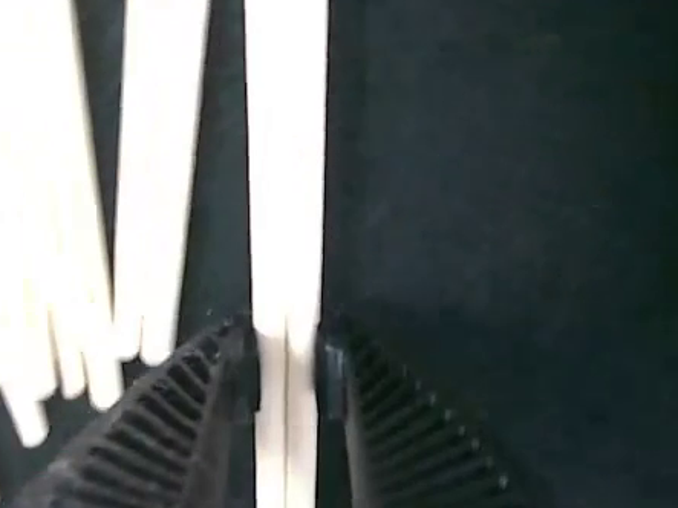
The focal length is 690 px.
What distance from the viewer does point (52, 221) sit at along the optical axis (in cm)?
12.0

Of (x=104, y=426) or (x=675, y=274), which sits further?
(x=675, y=274)

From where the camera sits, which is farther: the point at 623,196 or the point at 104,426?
the point at 623,196

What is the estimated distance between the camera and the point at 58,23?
4.19 inches

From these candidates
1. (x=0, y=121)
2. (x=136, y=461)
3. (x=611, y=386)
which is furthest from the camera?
(x=611, y=386)

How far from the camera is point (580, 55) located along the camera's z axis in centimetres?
11.1

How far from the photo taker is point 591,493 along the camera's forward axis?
5.99 inches

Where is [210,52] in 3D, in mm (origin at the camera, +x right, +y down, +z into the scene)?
(-20, -32, 109)

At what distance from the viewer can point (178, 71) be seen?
11.0 centimetres

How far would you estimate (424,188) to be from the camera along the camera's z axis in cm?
12.0

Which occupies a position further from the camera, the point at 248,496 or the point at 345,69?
the point at 248,496

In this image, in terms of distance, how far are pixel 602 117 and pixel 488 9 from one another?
1.04 inches

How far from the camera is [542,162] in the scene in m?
0.118

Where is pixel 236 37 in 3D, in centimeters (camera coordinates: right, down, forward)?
(-1.6, -3.4, 10.8)

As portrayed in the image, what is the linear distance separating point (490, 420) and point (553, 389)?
14mm

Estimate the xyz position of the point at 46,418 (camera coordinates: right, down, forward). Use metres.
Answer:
(-0.058, 0.033, 0.139)

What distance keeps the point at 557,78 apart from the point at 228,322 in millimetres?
69

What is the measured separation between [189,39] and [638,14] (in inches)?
2.76

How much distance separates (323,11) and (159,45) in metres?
0.026

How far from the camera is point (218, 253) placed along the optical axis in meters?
0.124

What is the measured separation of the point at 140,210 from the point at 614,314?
0.089 metres

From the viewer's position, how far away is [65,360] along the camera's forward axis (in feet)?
0.432

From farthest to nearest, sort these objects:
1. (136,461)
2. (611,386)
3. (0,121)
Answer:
(611,386) > (0,121) > (136,461)
